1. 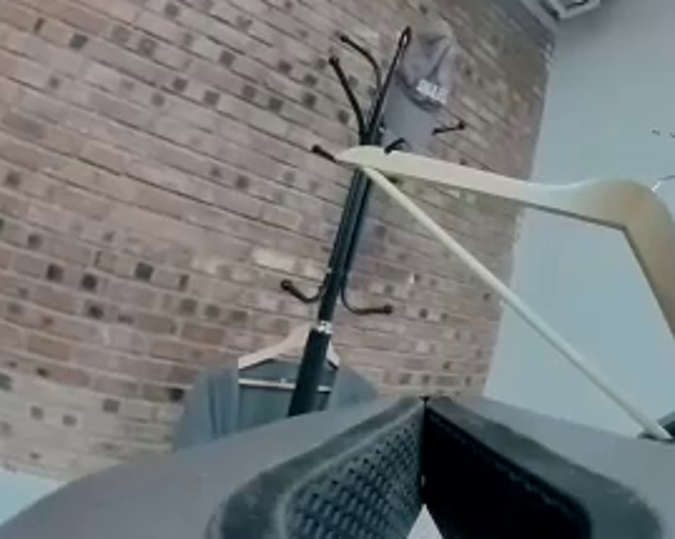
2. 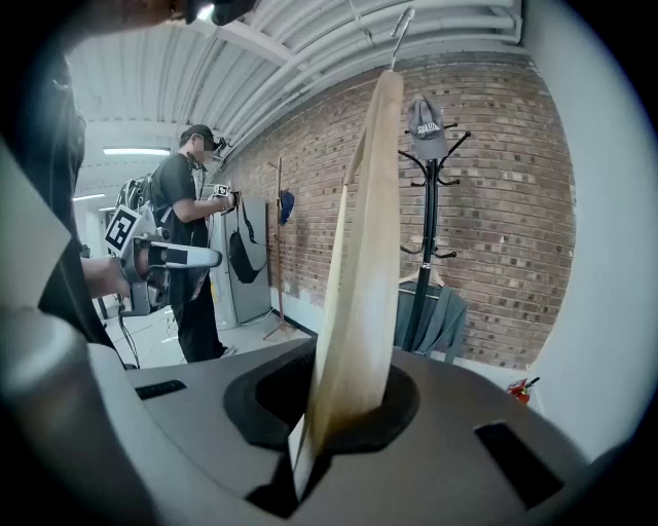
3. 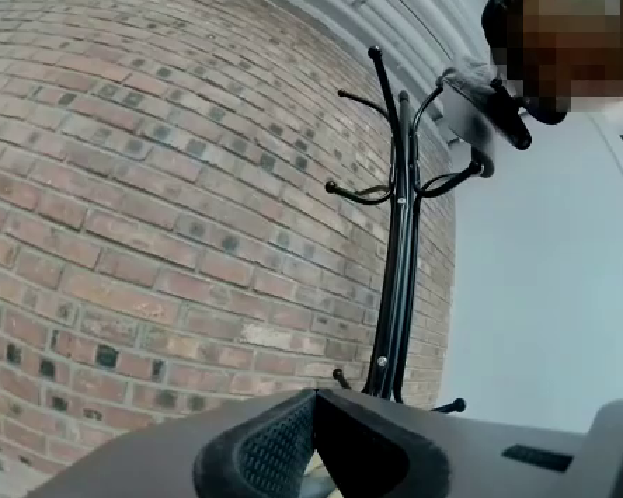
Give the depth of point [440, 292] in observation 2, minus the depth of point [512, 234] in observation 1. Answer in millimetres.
-843
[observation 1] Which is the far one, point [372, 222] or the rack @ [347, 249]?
point [372, 222]
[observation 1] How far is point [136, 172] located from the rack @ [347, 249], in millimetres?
558
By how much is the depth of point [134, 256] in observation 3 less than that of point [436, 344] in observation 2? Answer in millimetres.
331
